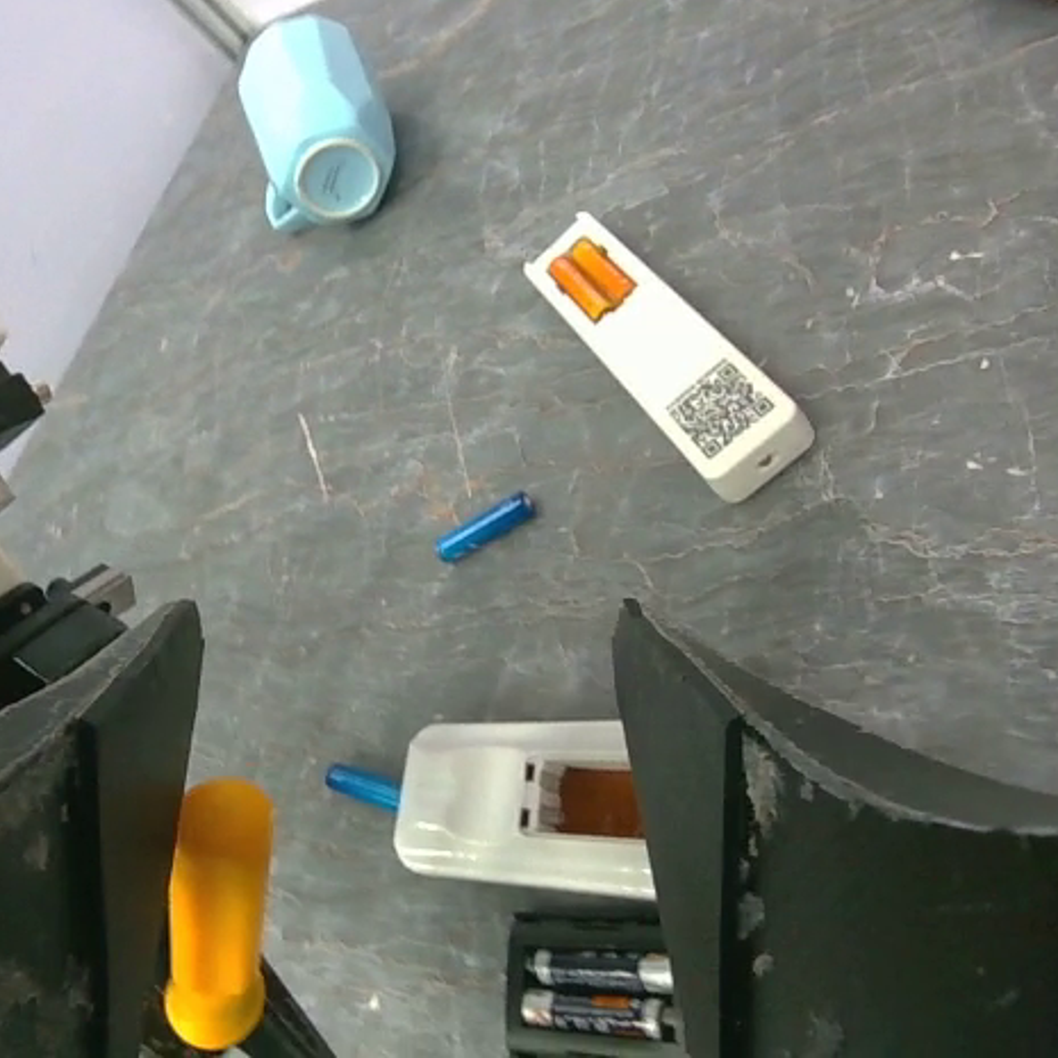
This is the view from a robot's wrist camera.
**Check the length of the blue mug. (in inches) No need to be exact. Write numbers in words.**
Five inches

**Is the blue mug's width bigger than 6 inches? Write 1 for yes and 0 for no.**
0

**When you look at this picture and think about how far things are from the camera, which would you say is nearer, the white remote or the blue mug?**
The white remote

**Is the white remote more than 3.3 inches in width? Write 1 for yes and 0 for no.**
0

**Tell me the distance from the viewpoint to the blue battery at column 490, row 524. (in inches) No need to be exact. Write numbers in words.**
Thirteen inches

